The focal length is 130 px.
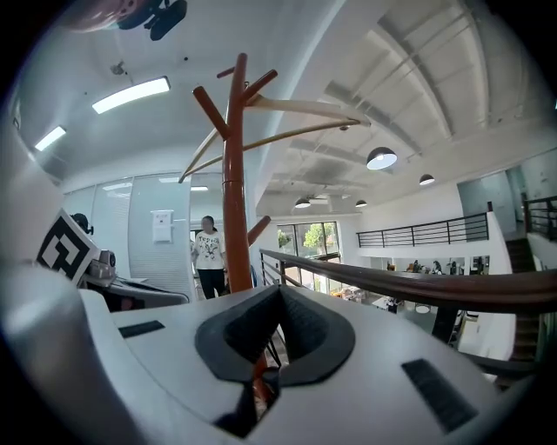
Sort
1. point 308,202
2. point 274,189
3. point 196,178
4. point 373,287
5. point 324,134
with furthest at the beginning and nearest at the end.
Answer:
point 274,189 → point 308,202 → point 324,134 → point 196,178 → point 373,287

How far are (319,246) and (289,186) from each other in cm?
358.4

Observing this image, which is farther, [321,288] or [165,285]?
[321,288]

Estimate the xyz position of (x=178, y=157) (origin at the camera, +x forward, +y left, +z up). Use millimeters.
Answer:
(1871, 1813, 1145)

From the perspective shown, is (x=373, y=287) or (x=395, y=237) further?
(x=395, y=237)

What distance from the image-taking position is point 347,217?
7.132 metres

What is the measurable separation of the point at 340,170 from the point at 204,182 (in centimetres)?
453.6

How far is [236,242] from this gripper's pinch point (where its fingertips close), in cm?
8.2

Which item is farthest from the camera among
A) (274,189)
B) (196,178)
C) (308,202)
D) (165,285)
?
(274,189)

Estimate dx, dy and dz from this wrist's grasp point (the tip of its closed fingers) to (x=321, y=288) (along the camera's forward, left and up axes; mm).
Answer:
(6582, -2316, -3670)

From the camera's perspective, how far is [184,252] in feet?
5.718

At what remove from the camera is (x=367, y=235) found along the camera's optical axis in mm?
6504

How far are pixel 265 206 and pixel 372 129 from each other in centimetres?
466.0

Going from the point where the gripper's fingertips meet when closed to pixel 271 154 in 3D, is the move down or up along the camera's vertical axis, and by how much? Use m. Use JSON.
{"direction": "up", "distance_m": 0.887}

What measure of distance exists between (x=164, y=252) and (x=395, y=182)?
25.724 ft

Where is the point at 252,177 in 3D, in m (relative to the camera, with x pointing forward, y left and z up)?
(2.303, 0.498, 0.801)

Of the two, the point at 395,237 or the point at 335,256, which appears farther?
the point at 335,256

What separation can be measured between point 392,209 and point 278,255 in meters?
6.426

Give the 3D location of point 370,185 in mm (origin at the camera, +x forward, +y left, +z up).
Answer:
(5766, -4560, 1824)

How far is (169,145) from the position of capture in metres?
1.806

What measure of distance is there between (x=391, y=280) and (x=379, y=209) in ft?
23.613

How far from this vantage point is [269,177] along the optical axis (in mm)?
2149

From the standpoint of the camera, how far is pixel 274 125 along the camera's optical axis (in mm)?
1222

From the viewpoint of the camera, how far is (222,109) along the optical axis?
75.76 inches

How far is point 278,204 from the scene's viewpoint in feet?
18.906

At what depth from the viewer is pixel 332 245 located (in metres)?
7.050

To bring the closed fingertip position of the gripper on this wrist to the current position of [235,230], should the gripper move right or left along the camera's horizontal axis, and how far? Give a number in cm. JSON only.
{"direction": "left", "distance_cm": 5.2}
